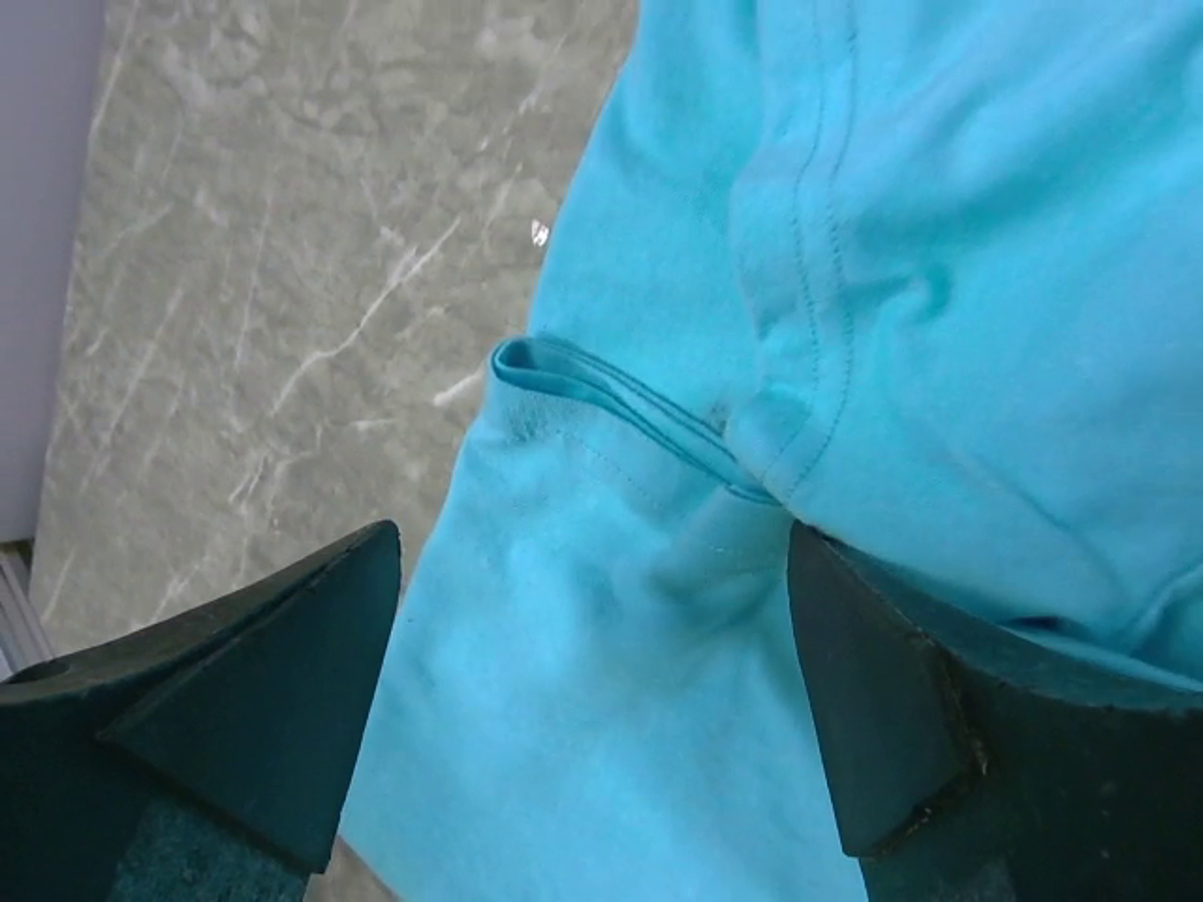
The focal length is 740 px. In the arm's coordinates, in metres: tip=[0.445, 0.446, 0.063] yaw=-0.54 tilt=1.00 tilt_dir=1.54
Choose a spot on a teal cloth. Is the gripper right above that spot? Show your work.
Teal cloth: pixel (871, 282)
Where the gripper would land: (668, 521)
Gap right in the image ≈ 0.047 m
Gap up in the image ≈ 0.050 m
Image right, in the arm's axes = (cos(yaw), sin(yaw)) = (cos(-0.54), sin(-0.54)) = (0.858, -0.514)
Image up, in the arm's axes = (-sin(yaw), cos(yaw)) = (0.514, 0.858)
Move = gap right × image right + gap up × image up = 0.047 × (0.858, -0.514) + 0.050 × (0.514, 0.858) = (0.066, 0.019) m
New position = tip + move = (0.445, 0.446) + (0.066, 0.019) = (0.511, 0.465) m
Distance to move = √(0.066² + 0.019²) = 0.069 m
Lined up (within 0.02 m)? 0.069 ≥ 0.02, so no
